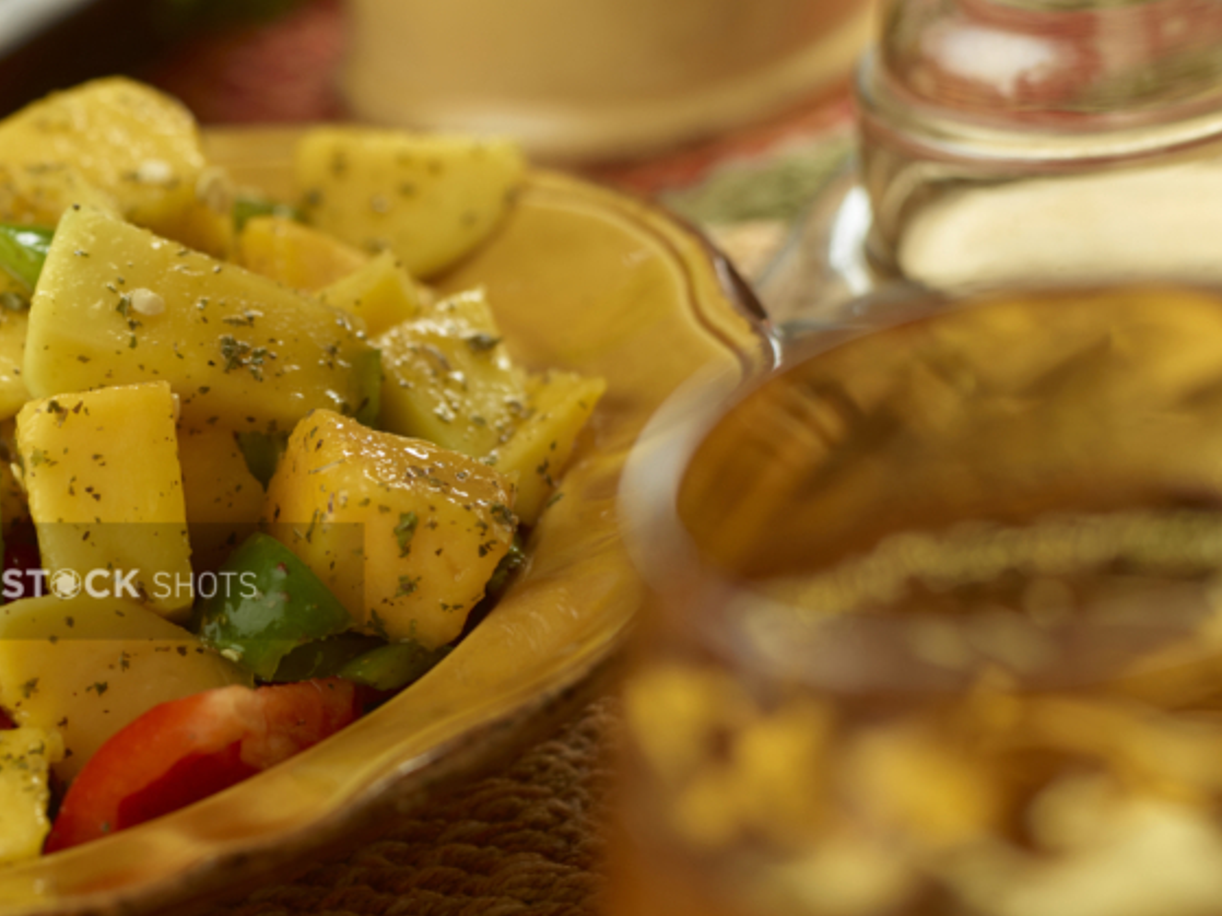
(1) Out of the red bell pepper piece at (197, 753) and the point at (991, 92), which one is the farther away?
[a] the point at (991, 92)
[b] the red bell pepper piece at (197, 753)
Solution: a
(2) How far from the camera would you say the point at (175, 608) is?
[a] 58.1 inches
[b] 12.1 inches
[c] 34.4 inches
[d] 20.4 inches
Solution: d
(3) What's the depth of the point at (363, 195) in this frame?
[a] 11.0 inches
[b] 24.0 inches
Solution: b
(4) How far is the point at (1142, 224) from where the picture was taken?
[a] 10.9 inches
[b] 5.3 inches
[c] 22.5 inches
Solution: c
(5) How far do you reckon the point at (175, 608) is from the red bell pepper piece at (197, 753)?
[a] 1.3 inches
[b] 0.7 inches
[c] 2.5 inches
[d] 0.4 inches
Solution: a
(6) Q: distance between the point at (991, 92) and the point at (363, 195)?
[a] 4.1 inches
[b] 7.9 inches
Solution: a
